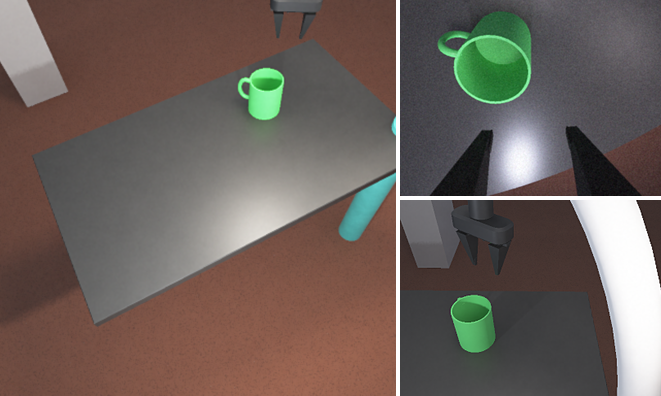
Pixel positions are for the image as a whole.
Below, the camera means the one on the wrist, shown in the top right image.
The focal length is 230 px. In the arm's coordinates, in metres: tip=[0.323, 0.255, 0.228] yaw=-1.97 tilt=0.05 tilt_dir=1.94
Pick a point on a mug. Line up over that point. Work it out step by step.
Mug: pixel (492, 58)
Going straight down, the gripper lands at: (530, 26)
Offset right in the image ≈ -0.063 m
Offset up in the image ≈ -0.051 m
Image right, in the arm's axes = (cos(yaw), sin(yaw)) = (cos(-1.97), sin(-1.97)) = (-0.389, -0.921)
Image up, in the arm's axes = (-sin(yaw), cos(yaw)) = (0.921, -0.389)
Move = offset right · image right + offset up · image up = -0.063 · (-0.389, -0.921) + (-0.051) · (0.921, -0.389) = (-0.022, 0.078) m
Target = tip + move = (0.323, 0.255) + (-0.022, 0.078) = (0.301, 0.333) m
Distance to move = √((-0.022)² + 0.078²) = 0.081 m
Lined up before moving (within 0.02 m)? 0.081 ≥ 0.02, so no
